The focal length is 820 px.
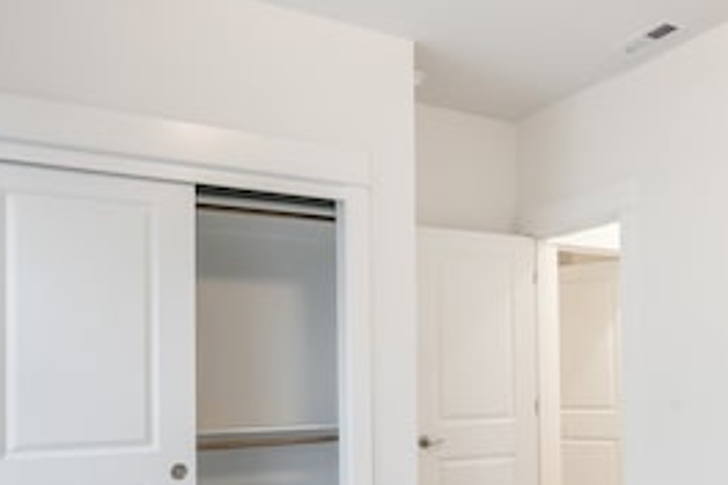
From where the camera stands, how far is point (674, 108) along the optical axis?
3.71 metres

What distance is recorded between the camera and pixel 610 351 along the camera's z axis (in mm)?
5543

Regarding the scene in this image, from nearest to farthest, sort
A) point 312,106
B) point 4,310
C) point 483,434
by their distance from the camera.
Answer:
point 4,310, point 312,106, point 483,434

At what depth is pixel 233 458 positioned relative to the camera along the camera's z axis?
3.92 meters

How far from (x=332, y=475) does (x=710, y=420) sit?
1.88 metres

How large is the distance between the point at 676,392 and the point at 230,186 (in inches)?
83.3

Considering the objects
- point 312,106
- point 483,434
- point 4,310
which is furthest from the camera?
point 483,434

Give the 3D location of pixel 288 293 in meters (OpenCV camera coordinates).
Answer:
(-0.34, 0.26, 4.14)

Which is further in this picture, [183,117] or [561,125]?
[561,125]

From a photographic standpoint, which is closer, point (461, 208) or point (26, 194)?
point (26, 194)

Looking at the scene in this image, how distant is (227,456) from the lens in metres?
3.92

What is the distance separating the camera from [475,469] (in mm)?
4226

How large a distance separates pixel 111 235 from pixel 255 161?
0.60 m

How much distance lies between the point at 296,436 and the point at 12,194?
1.50 meters

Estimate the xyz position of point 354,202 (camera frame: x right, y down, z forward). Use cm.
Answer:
(-2, -16, 361)

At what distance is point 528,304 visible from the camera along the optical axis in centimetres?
450

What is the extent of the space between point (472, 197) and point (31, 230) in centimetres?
236

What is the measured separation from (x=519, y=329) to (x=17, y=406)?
2470mm

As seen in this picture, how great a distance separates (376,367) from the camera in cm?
356

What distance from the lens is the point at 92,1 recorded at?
3.34m

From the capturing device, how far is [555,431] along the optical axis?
4485 millimetres

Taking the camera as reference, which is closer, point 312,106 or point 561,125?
point 312,106

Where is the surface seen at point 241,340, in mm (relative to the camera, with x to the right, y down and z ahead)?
(-552, 477, 4021)
